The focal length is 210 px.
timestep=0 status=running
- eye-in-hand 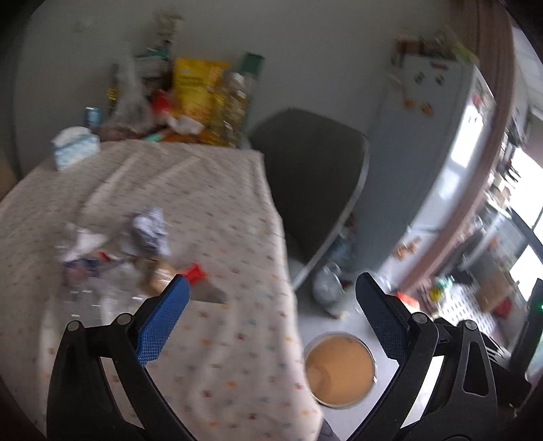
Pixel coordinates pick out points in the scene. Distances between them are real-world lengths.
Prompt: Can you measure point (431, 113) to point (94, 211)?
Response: Approx. 1189 millimeters

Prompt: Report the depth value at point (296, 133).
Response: Approx. 753 millimeters

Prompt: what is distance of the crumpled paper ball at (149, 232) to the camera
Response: Approx. 209 millimeters

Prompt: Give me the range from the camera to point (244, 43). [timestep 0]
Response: Approx. 714 millimeters

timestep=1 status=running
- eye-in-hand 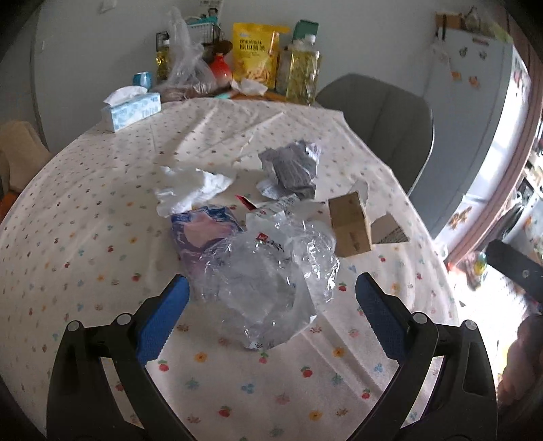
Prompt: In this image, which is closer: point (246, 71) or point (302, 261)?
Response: Point (302, 261)

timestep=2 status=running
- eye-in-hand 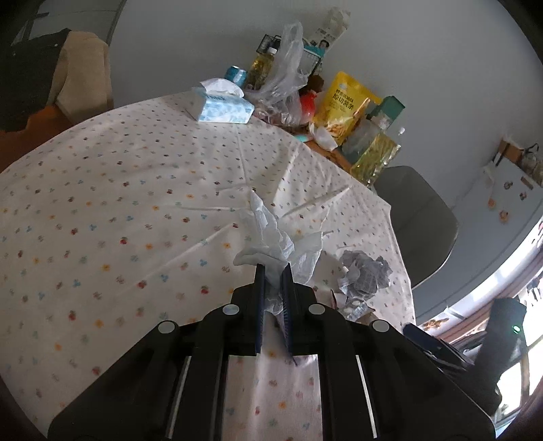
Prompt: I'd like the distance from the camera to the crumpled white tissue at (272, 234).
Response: Approx. 144 millimeters

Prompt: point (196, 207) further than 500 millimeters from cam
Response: No

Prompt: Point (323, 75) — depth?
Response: Approx. 784 millimeters

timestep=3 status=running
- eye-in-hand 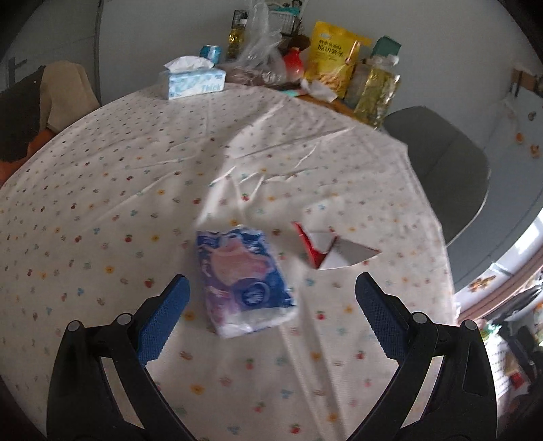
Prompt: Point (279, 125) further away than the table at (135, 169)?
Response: Yes

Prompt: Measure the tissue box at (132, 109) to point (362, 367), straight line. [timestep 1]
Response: Approx. 564 millimeters

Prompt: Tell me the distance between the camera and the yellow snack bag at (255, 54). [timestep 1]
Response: Approx. 592 millimeters

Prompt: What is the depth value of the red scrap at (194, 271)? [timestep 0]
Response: Approx. 212 millimeters

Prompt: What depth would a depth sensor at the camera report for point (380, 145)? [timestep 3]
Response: Approx. 415 millimeters

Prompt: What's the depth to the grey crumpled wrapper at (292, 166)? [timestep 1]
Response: Approx. 188 millimeters

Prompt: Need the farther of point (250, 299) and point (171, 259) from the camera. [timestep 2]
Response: Point (171, 259)

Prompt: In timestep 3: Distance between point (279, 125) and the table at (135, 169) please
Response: Approx. 247 millimeters

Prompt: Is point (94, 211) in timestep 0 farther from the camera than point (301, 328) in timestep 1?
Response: Yes

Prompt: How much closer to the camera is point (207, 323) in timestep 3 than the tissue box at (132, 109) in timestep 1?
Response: 228 millimeters

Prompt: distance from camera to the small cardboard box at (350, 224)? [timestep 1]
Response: Approx. 143 millimeters

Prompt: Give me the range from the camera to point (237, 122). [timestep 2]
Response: Approx. 456 millimeters

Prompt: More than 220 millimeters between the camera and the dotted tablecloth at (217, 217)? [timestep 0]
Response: Yes

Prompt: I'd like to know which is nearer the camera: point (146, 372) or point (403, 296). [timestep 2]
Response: Point (146, 372)

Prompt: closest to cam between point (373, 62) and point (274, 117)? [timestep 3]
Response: Point (274, 117)

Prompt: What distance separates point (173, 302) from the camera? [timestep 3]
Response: Approx. 87 millimeters

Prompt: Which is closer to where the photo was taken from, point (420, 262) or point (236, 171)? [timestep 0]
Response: Point (236, 171)

